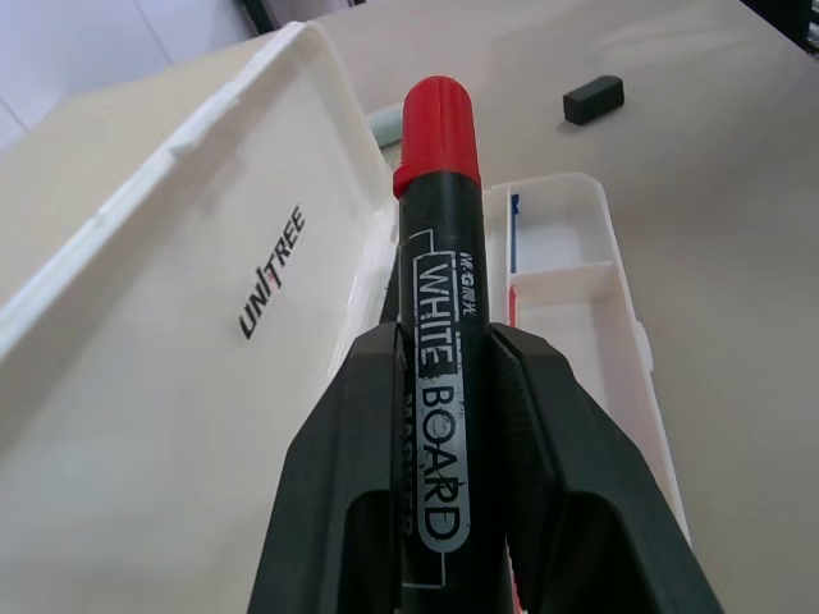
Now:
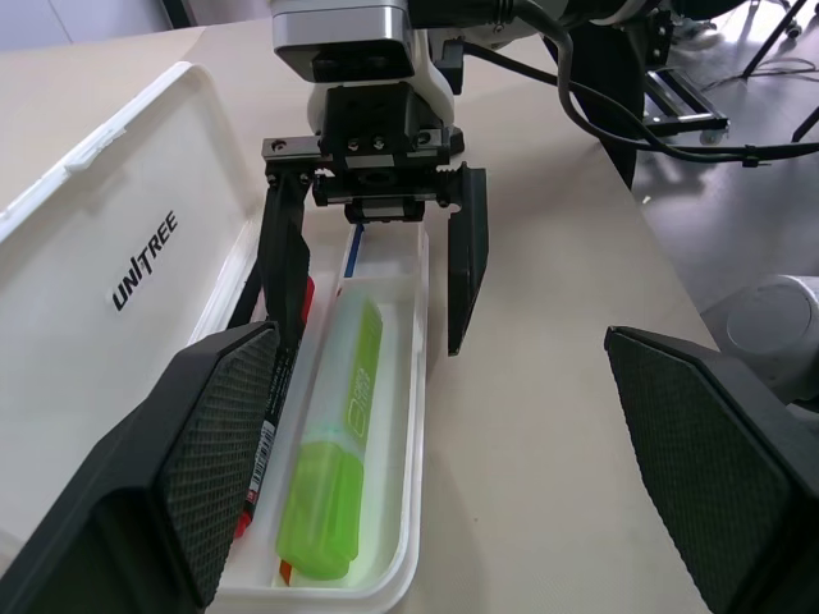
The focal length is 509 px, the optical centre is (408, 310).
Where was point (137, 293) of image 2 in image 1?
[268, 314]
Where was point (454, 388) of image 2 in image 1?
[677, 404]
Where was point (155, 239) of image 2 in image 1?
[282, 243]
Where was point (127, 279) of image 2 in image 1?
[254, 297]
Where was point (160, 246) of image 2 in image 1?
[288, 251]
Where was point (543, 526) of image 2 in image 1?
out of view
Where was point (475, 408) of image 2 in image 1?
[717, 432]
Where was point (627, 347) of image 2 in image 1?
on the gripper
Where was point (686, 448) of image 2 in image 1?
on the gripper
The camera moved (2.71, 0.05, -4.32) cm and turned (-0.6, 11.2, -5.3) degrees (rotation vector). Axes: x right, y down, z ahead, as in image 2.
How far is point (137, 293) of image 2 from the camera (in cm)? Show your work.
Same point in image 1: (268, 314)
Lens distortion: small
Without the rotation = (268, 314) rotated by (0.6, -11.2, 5.3) degrees = (154, 290)
Disparity in x = 154 - 137 = 17 px
Pixels from centre = 154 - 408 = -254 px
Depth = (focal length × move right - pixels from centre × move ahead) / disparity = (509 × 2.71 - (-254) × (-4.32)) / 17 = (1379.39 - 1097.28) / 17 = 282.11 / 17 = 16.6 cm
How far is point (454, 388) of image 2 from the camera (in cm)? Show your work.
Same point in image 1: (677, 404)
Lens distortion: small
Without the rotation = (677, 404) rotated by (0.6, -11.2, 5.3) degrees = (551, 410)
Disparity in x = 551 - 454 = 97 px
Pixels from centre = 551 - 408 = 143 px
Depth = (focal length × move right - pixels from centre × move ahead) / disparity = (509 × 2.71 - 143 × (-4.32)) / 97 = (1379.39 - (-617.76)) / 97 = 1997.15 / 97 = 20.6 cm
